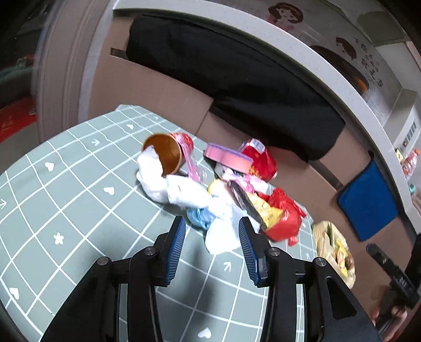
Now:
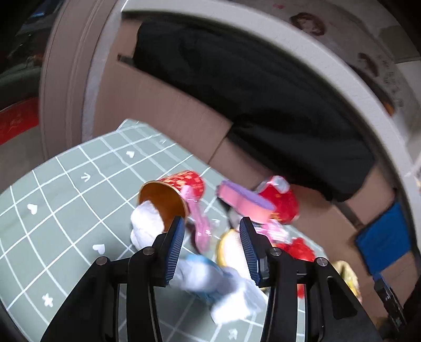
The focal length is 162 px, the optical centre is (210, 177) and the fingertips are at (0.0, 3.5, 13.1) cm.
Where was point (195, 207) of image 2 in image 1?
[188, 157]
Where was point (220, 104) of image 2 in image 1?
[202, 83]
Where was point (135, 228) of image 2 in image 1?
[140, 170]
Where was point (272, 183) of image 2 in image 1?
[251, 145]
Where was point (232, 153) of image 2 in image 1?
[215, 123]
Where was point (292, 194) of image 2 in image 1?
[269, 154]
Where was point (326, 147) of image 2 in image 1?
[295, 112]
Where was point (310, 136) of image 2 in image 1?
[281, 104]
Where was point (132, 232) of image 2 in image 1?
[138, 173]
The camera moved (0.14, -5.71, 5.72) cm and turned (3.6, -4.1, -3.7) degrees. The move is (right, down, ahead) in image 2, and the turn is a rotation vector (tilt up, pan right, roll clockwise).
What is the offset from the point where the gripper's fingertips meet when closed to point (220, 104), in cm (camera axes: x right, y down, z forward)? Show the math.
Match in image 1: (202, 83)
Lens distortion: too large to triangulate
Depth by eye ≈ 29.7 cm
Right of the camera ≈ 2.0 cm
Down from the camera ≈ -14.6 cm
From the fingertips = (right, down, depth) - fingertips = (2.0, -14.6, 29.7) - (0.0, 3.5, 13.1) = (2.0, -18.1, 16.6) cm
Would closing now pinch that exact spot? no
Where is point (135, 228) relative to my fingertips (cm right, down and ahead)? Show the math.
Match in image 1: (140, 170)
Lens distortion: too large to triangulate
Depth by eye ≈ 14.7 cm
Right of the camera ≈ -7.7 cm
Down from the camera ≈ 5.2 cm
From the fingertips = (right, down, depth) - fingertips = (-7.7, 5.2, 14.7) - (0.0, 3.5, 13.1) = (-7.7, 1.7, 1.6) cm
Would closing now pinch that exact spot? no
